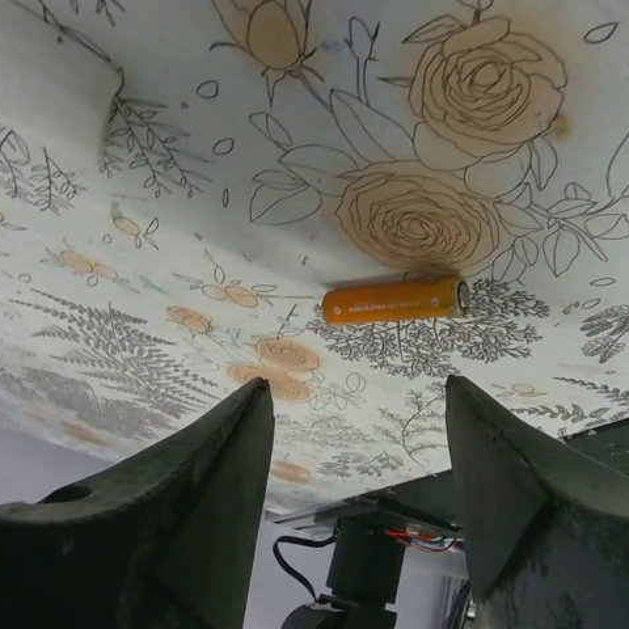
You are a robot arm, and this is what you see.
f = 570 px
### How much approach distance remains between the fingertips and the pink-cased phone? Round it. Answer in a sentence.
This image doesn't seem to have a pink-cased phone in it.

